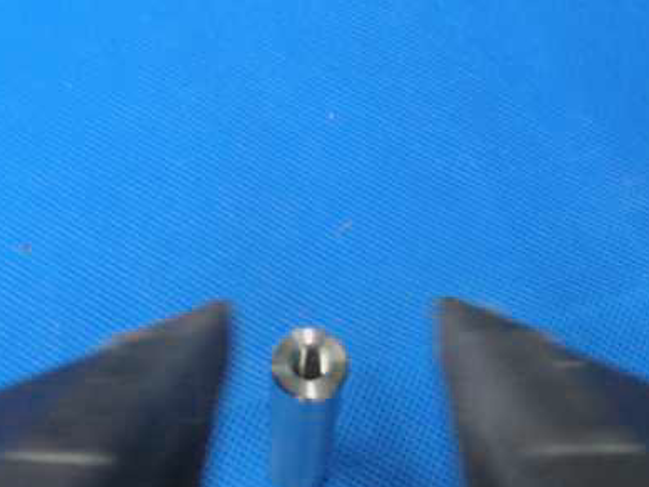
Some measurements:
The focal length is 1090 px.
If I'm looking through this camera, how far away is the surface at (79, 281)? Around 21.3 centimeters.
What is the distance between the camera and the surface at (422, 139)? Approximately 23.5 centimeters.
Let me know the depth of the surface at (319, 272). It's roughly 21.7 centimeters from the lens.
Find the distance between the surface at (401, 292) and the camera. About 21.5 centimeters.
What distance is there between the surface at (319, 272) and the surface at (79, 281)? I'd say 4.7 centimeters.
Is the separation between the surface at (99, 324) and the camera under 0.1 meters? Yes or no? No
